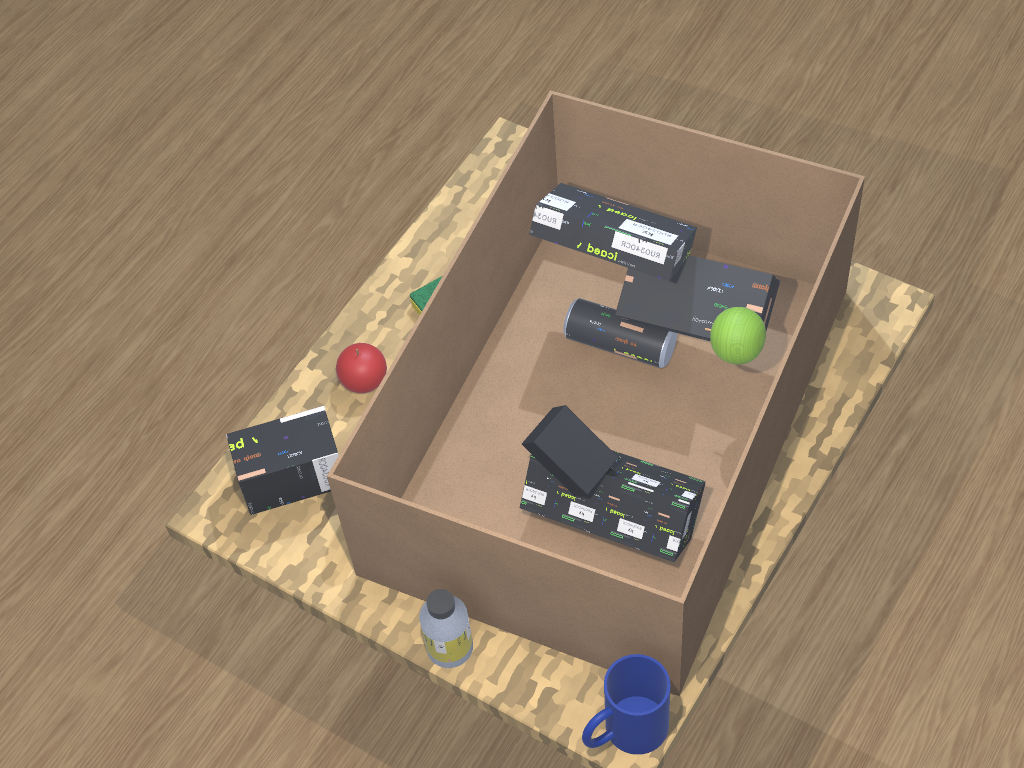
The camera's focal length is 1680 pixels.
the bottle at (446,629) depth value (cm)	181
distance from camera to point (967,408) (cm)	314
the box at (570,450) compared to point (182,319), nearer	box at (570,450)
